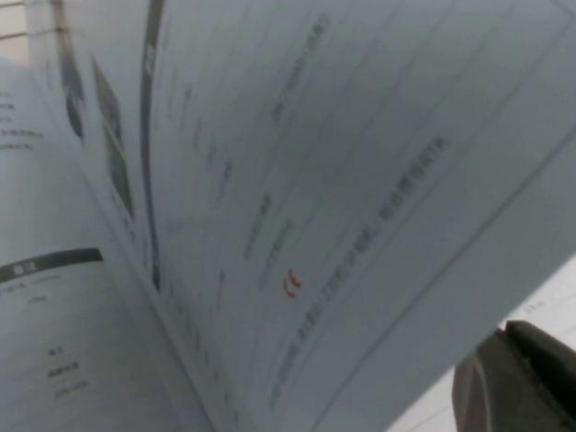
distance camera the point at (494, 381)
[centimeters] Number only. 8.8
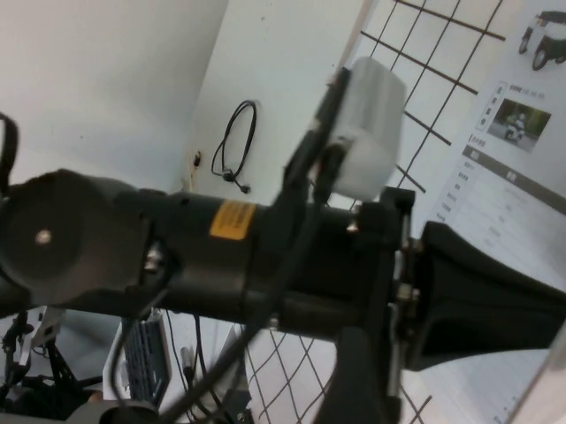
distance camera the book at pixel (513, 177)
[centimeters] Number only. 33.2
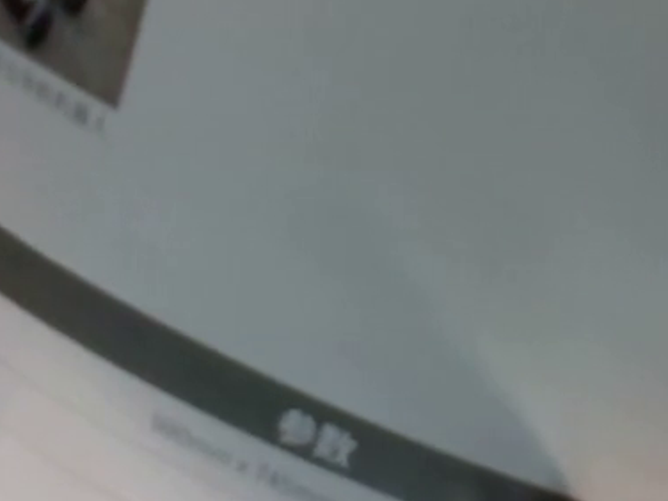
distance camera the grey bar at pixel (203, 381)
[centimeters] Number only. 12.0
